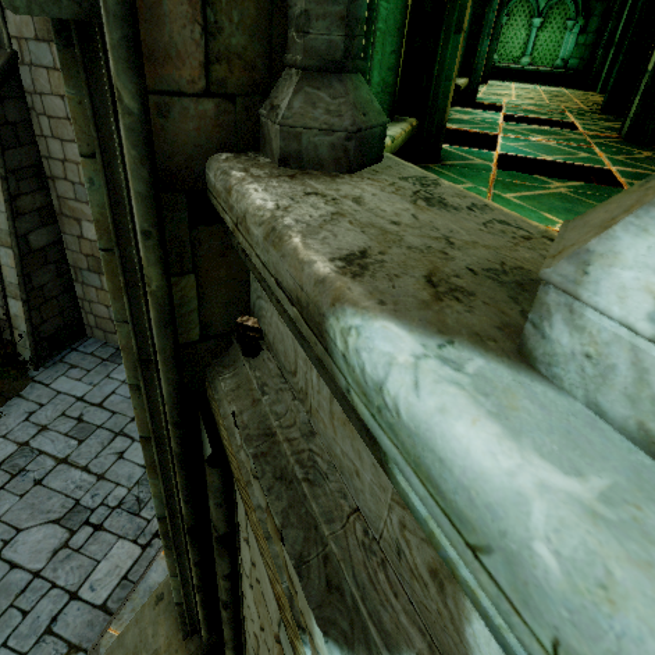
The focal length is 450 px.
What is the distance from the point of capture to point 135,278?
173 cm

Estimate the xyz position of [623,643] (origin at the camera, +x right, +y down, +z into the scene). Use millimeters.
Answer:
(252, 267, 396)

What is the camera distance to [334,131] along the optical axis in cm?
138

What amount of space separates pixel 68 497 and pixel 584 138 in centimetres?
975

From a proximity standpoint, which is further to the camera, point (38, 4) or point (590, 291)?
point (38, 4)

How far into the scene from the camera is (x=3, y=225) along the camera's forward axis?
8875 mm

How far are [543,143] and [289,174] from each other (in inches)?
196

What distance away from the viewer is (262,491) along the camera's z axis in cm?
149

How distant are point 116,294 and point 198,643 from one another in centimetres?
295

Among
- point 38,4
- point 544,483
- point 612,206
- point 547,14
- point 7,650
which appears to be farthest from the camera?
point 547,14

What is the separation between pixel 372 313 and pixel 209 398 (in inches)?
59.5

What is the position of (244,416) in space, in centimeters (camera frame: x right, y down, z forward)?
(-33, 34, 175)

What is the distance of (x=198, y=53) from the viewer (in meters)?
1.35

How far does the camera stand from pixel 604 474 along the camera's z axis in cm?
51

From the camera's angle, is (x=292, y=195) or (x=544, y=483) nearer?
(x=544, y=483)

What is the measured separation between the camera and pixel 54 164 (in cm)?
895

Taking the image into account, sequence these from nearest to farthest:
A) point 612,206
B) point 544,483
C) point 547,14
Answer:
point 544,483
point 612,206
point 547,14

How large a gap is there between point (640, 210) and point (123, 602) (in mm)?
8022

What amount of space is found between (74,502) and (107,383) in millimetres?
3050

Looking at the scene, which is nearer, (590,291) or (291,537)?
(590,291)

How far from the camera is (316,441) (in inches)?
57.1

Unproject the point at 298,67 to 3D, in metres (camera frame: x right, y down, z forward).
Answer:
(-0.09, -0.83, 1.37)

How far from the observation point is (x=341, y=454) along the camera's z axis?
131cm
